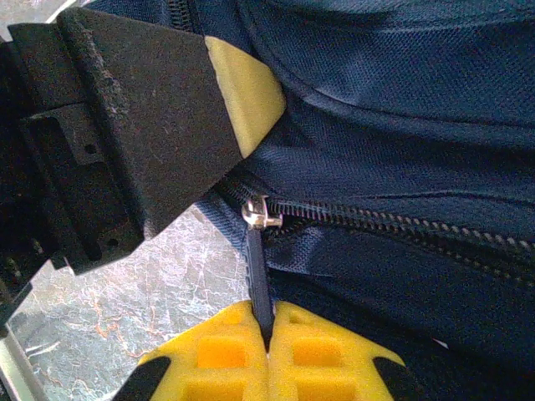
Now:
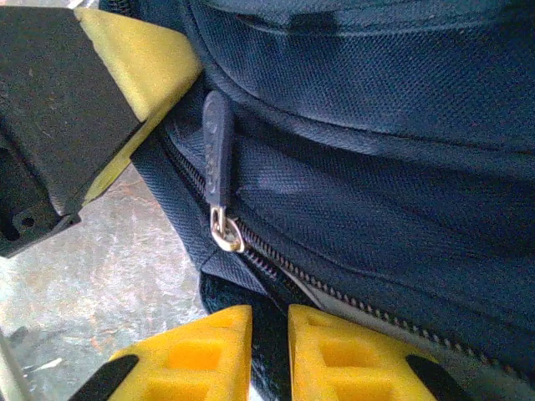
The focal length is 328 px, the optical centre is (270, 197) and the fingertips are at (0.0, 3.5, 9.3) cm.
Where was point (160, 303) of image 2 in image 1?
[163, 293]
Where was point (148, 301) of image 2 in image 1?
[151, 291]
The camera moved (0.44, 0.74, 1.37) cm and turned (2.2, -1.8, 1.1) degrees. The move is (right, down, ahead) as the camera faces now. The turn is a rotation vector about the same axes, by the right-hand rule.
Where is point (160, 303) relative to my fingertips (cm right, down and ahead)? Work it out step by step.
Same point in image 1: (163, 293)
Lens distortion: small
Corrected for the turn = (163, 293) rotated by (-2.2, 1.8, -1.1) degrees = (175, 308)
Parallax in x = 175 − 160 = 15 px
Pixels from centre = 175 − 270 = -95 px
Depth = (focal length × move right − pixels from centre × move ahead) ÷ parallax = (328 × 0.44 − (-95) × 1.37) ÷ 15 = (144.32 − (-130.15)) ÷ 15 = 274.47 ÷ 15 = 18.3 cm
Right of the camera = (x − centre x) × depth ÷ focal length = (160 − 270) × 18.3 ÷ 328 = -6.1 cm
Down from the camera = (y − centre y) × depth ÷ focal length = (303 − 197) × 18.3 ÷ 328 = 5.9 cm
From the fingertips = (right, down, depth) − fingertips = (-6.1, 5.9, 18.3) − (0.0, 3.5, 9.3) = (-6.1, 2.4, 9.0) cm
If I closed now, would that point be between the fingertips? no
